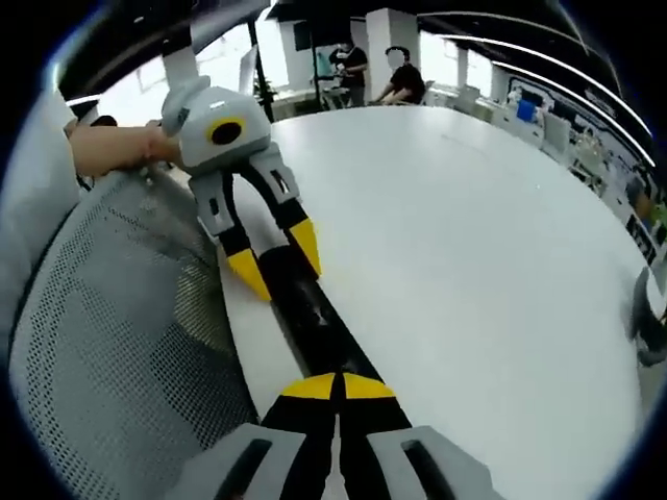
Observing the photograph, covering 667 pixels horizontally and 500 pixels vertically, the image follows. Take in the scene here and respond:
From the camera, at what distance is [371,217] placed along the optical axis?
241 millimetres

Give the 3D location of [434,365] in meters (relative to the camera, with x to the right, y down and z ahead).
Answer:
(0.070, 0.070, 0.135)

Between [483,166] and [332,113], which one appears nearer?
[483,166]

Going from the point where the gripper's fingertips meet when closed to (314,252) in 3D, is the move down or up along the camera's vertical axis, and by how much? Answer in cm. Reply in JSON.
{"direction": "up", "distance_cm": 6.8}

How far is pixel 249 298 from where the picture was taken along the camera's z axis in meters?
0.18

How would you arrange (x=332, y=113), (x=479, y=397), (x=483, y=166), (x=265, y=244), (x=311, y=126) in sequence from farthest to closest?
1. (x=332, y=113)
2. (x=311, y=126)
3. (x=483, y=166)
4. (x=265, y=244)
5. (x=479, y=397)

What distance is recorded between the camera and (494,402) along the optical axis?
106 millimetres

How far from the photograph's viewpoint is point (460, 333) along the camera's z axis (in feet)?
0.48

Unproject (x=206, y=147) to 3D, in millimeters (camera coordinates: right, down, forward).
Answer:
(-91, -85, 119)

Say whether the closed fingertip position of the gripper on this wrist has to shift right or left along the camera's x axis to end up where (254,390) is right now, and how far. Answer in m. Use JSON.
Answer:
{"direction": "left", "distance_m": 0.069}

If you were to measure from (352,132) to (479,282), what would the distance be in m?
0.46

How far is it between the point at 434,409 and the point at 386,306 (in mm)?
89

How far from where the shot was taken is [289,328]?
0.525ft

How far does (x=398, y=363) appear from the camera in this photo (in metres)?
0.14

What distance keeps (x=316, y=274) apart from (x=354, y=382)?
0.355 feet

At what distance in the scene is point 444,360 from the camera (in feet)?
0.44

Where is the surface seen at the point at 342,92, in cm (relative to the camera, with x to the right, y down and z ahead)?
(7.1, -178.7, 171.4)

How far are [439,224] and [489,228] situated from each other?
2.79 inches

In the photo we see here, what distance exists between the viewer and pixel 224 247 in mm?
161

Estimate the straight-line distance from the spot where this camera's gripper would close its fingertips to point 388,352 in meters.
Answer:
0.03

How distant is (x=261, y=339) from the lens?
0.16 metres

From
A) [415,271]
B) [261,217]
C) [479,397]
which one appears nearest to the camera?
[479,397]

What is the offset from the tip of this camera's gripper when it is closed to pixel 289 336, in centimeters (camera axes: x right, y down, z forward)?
(-4.6, -0.3, 3.1)

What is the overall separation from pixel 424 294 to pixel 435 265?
0.04m

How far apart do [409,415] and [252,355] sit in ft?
0.39

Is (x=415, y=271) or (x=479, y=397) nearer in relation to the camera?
(x=479, y=397)
